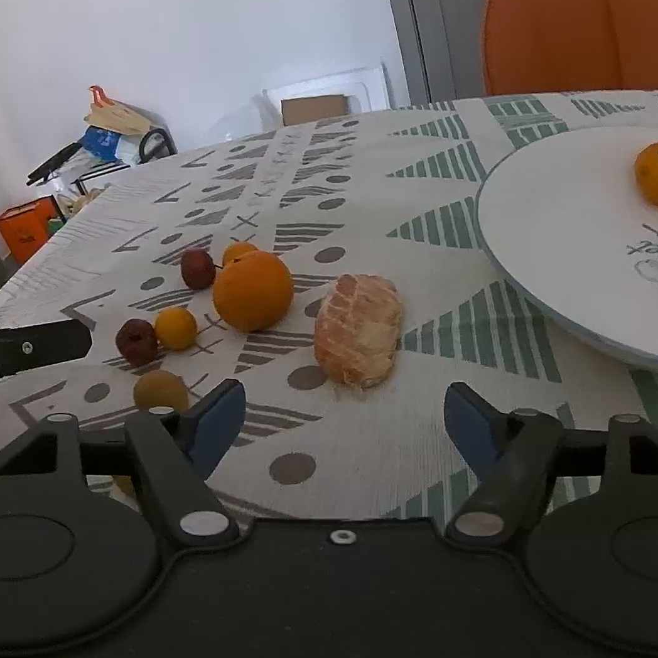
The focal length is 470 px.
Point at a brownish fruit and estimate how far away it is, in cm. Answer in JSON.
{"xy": [195, 265], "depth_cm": 27.8}
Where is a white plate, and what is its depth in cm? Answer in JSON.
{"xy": [568, 226], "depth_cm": 23.1}
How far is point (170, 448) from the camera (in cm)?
7.6
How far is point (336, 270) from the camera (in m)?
0.26
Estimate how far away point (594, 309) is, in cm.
18.6
